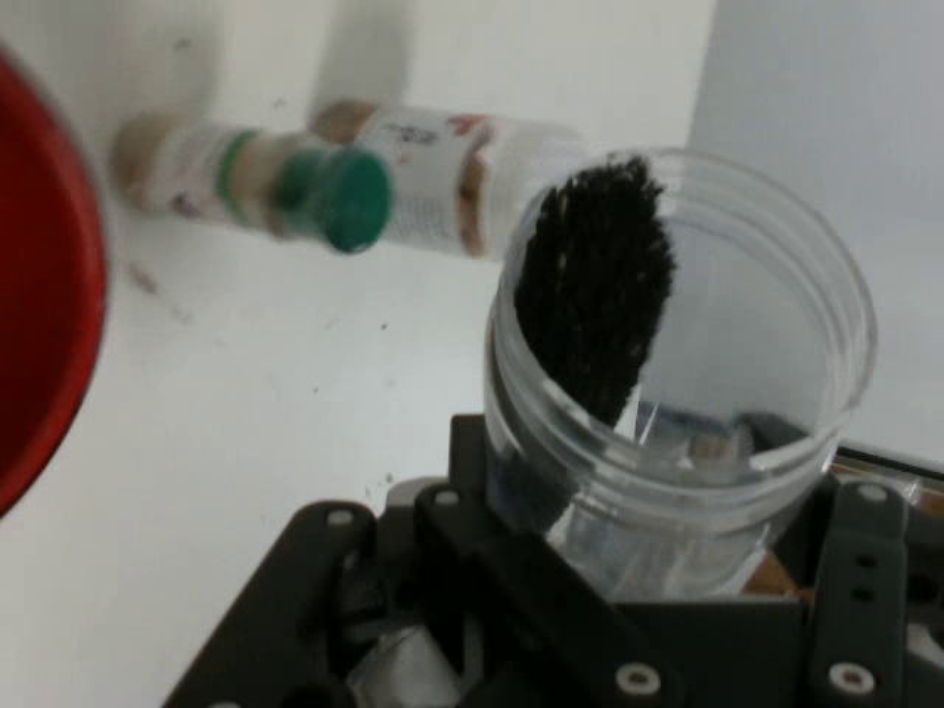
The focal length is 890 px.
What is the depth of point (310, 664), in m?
0.103
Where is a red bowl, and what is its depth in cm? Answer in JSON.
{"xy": [50, 224], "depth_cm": 26.5}
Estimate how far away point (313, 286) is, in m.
0.439
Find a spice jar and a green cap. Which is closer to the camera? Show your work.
Spice jar: pixel (466, 170), depth ≈ 36.5 cm
Green cap: pixel (332, 192), depth ≈ 28.7 cm
Compare the depths: 28.7 < 36.5
Closer to the camera: green cap
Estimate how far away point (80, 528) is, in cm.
35.9
